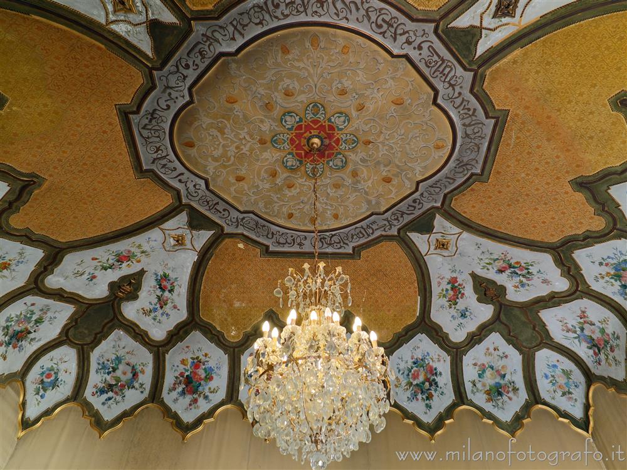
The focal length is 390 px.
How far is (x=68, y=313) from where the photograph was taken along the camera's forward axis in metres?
6.05

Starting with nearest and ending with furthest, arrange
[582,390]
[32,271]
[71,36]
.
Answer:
[71,36] < [32,271] < [582,390]

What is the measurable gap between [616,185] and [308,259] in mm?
4135

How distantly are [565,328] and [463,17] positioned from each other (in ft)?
17.1

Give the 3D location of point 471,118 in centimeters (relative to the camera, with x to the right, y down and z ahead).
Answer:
(180, -134, 448)

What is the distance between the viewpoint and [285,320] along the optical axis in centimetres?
677

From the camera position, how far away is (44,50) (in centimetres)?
364

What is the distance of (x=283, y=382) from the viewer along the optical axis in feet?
12.8

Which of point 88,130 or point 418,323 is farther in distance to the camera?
point 418,323

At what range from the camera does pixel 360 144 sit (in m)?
4.96

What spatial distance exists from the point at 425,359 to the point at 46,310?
618 cm

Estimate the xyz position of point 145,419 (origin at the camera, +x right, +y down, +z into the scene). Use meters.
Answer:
(-2.77, 3.05, 6.49)

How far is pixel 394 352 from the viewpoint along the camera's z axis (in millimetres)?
7016

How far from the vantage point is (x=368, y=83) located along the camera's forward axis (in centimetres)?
436

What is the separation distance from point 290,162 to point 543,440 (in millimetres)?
5849

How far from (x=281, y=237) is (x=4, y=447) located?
4.75 m

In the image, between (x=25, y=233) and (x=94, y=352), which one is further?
(x=94, y=352)

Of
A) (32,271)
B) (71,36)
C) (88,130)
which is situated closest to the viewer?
(71,36)

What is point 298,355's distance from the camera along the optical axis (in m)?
3.97

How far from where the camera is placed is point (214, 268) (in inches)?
246

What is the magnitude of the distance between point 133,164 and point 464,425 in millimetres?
6441

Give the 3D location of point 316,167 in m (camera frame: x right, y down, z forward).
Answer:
(0.05, -0.90, 5.21)
